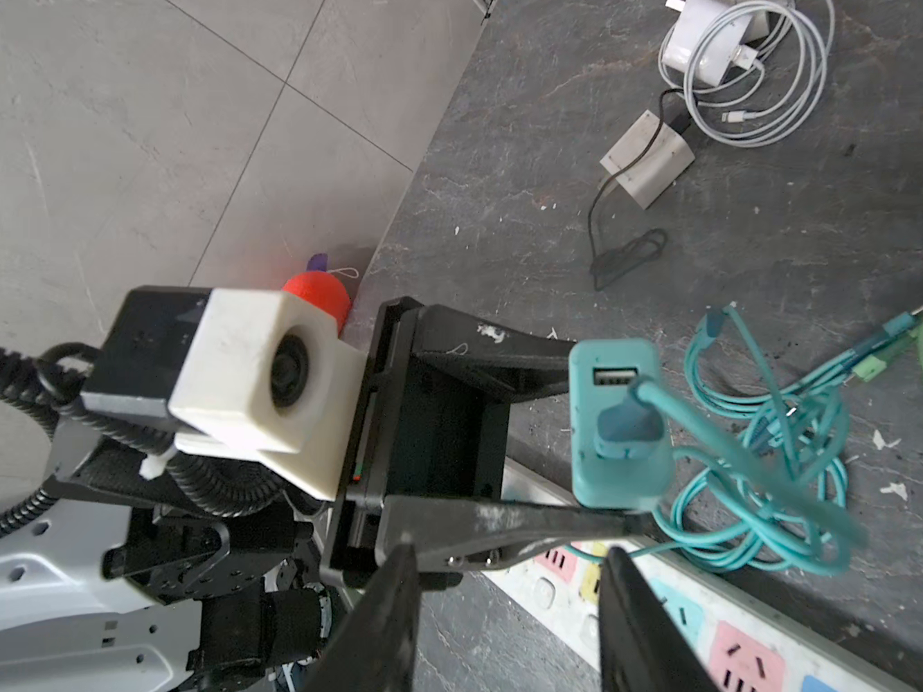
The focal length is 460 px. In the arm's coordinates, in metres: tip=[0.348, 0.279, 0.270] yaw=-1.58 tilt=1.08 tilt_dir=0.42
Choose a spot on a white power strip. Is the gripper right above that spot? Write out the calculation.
White power strip: at (780, 670)
Where the gripper would land: (766, 550)
Offset right in the picture: about 0.000 m
Offset up in the picture: about -0.051 m
Picture right, in the arm's axes = (cos(yaw), sin(yaw)) = (cos(-1.58), sin(-1.58)) = (-0.009, -1.000)
Picture up, in the arm's axes = (-sin(yaw), cos(yaw)) = (1.000, -0.009)
Move = offset right * picture right + offset up * picture up = 0.000 * (-0.009, -1.000) + (-0.051) * (1.000, -0.009) = (-0.051, 0.000) m
New position = tip + move = (0.348, 0.279) + (-0.051, 0.000) = (0.297, 0.279) m
Distance to move = sqrt((-0.051)^2 + 0.000^2) = 0.051 m
Lined up (within 0.02 m)? 0.051 >= 0.02, so no
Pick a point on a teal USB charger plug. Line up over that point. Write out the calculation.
Teal USB charger plug: at (622, 465)
Where the gripper would land: (766, 550)
Offset right in the picture: about 0.013 m (measured in the arm's xy plane; from this camera angle, the point appears left of the landing spot)
Offset up in the picture: about 0.020 m
Picture right, in the arm's axes = (cos(yaw), sin(yaw)) = (cos(-1.58), sin(-1.58)) = (-0.009, -1.000)
Picture up, in the arm's axes = (-sin(yaw), cos(yaw)) = (1.000, -0.009)
Move = offset right * picture right + offset up * picture up = 0.013 * (-0.009, -1.000) + 0.020 * (1.000, -0.009) = (0.020, -0.013) m
New position = tip + move = (0.348, 0.279) + (0.020, -0.013) = (0.368, 0.266) m
Distance to move = sqrt(0.020^2 + (-0.013)^2) = 0.024 m
Lined up before the move (within 0.02 m)? 0.024 >= 0.02, so no
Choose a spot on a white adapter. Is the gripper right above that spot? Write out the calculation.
White adapter: at (650, 176)
Where the gripper would land: (766, 550)
Offset right in the picture: about -0.021 m
Offset up in the picture: about 0.255 m
Picture right, in the arm's axes = (cos(yaw), sin(yaw)) = (cos(-1.58), sin(-1.58)) = (-0.009, -1.000)
Picture up, in the arm's axes = (-sin(yaw), cos(yaw)) = (1.000, -0.009)
Move = offset right * picture right + offset up * picture up = -0.021 * (-0.009, -1.000) + 0.255 * (1.000, -0.009) = (0.255, 0.019) m
New position = tip + move = (0.348, 0.279) + (0.255, 0.019) = (0.603, 0.298) m
Distance to move = sqrt(0.255^2 + 0.019^2) = 0.256 m
Lined up (within 0.02 m)? 0.256 >= 0.02, so no
